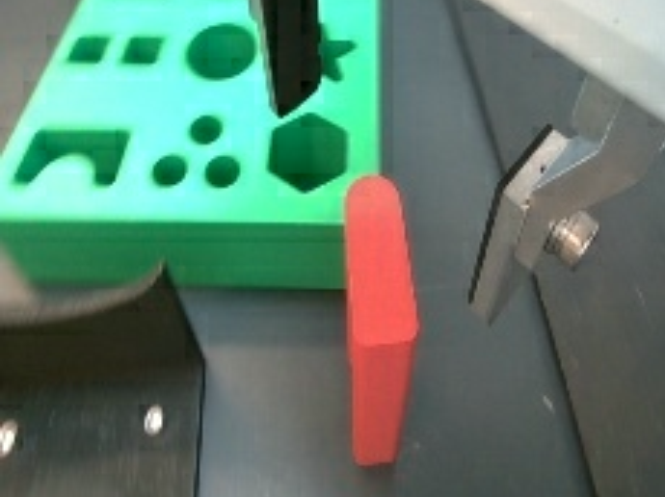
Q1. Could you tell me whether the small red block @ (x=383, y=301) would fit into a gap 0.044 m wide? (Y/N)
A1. Y

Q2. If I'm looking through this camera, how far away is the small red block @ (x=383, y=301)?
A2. 17.0 cm

